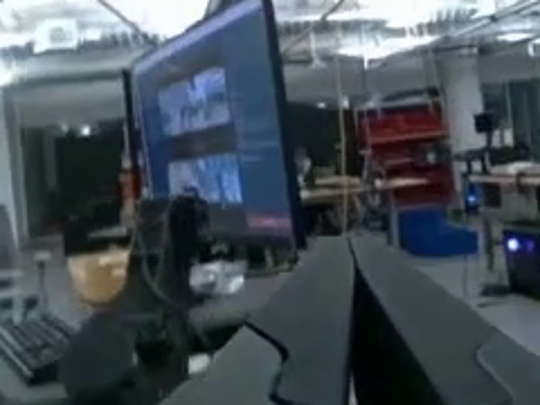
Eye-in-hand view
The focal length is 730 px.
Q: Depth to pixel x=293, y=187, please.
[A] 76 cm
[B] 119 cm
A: B
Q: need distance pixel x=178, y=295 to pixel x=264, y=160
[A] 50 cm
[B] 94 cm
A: A
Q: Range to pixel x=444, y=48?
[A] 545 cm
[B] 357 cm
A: A
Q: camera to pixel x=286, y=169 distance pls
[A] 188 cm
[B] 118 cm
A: B
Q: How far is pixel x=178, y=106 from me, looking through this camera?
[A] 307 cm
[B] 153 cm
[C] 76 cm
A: B
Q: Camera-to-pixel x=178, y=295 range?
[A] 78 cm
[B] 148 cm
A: A
